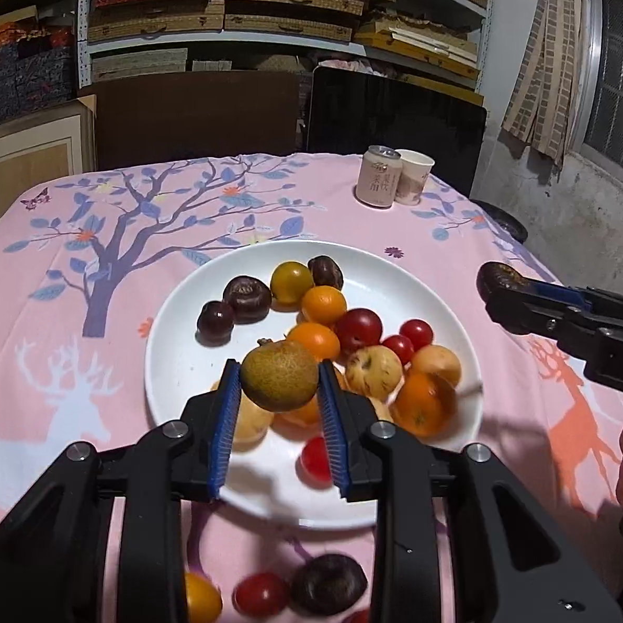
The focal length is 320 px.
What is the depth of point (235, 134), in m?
1.185
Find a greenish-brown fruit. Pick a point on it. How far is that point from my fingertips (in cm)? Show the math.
Where the fingertips would meet: at (276, 374), depth ≈ 13.1 cm
Greenish-brown fruit: at (279, 374), depth ≈ 10.6 cm
Ahead = object depth − fingertip depth = 10.6 − 13.1 = -2.5 cm
Right of the fingertips ≈ 0.1 cm
Down from the fingertips ≈ -0.6 cm
Total distance = √(ahead² + right² + down²) = √((-2.5)² + 0.1² + (-0.6)²) = 2.6 cm
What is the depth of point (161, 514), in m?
0.047
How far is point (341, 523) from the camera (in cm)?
13.4
